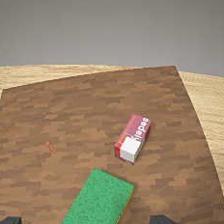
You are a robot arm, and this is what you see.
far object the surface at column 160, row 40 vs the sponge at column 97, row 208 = surface at column 160, row 40
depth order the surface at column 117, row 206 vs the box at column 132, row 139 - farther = box at column 132, row 139
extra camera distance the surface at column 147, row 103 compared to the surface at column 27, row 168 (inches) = 3.1
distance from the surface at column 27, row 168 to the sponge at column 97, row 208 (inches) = 6.1
